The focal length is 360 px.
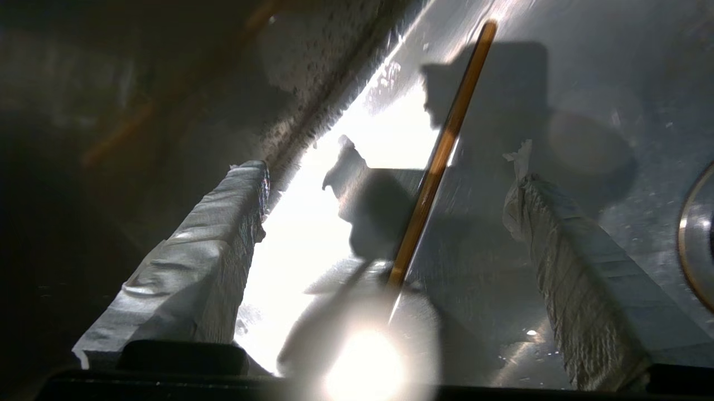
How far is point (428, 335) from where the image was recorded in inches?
8.81

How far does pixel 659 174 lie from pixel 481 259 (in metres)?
0.10

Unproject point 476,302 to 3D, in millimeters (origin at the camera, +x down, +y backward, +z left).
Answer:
(61, -217, -72)

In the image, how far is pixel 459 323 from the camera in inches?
8.68

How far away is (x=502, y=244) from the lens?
0.22 metres

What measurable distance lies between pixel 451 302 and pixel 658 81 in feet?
0.53

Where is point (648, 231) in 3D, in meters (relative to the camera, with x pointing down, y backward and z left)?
(0.016, -0.194, -0.159)

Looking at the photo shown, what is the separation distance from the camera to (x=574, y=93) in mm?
189

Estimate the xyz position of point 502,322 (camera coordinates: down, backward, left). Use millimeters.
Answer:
(73, -217, -88)

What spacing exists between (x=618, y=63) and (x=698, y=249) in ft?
0.36

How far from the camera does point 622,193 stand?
0.19 metres

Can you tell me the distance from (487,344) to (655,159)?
13.9cm

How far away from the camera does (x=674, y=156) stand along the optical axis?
187 mm

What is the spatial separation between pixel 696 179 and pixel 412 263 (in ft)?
0.52

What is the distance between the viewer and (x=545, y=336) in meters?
0.22

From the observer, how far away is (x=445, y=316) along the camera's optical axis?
22.1 centimetres

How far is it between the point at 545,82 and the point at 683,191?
9.3cm

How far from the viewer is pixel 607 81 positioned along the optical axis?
0.609ft
